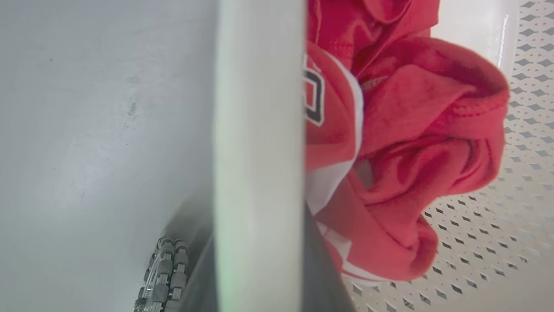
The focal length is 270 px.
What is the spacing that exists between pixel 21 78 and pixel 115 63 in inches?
4.76

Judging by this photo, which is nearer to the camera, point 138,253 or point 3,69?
point 3,69

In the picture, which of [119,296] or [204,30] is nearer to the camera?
[204,30]

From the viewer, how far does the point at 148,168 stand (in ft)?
1.356

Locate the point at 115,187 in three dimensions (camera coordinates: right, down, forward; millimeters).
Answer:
(-248, 49, 412)

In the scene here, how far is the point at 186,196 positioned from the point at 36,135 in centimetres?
22.4

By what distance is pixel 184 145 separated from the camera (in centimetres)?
41.6

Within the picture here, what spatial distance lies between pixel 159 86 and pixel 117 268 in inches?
12.85

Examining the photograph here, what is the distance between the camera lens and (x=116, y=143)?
0.388 m

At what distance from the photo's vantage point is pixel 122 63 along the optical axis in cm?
35.4

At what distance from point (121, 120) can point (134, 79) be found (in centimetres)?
6.1

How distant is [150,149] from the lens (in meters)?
0.404

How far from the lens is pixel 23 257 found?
0.416 metres

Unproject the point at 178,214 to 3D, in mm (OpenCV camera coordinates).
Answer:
(-166, 99, 456)

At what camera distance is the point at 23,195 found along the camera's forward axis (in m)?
0.383

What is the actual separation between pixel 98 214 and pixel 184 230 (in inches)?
5.32

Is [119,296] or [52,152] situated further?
[119,296]

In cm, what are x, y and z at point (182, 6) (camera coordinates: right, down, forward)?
(-12.4, -19.5, 35.0)

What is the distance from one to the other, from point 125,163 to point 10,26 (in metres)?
0.220

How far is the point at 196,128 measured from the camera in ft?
1.355

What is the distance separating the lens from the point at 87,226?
42.4cm
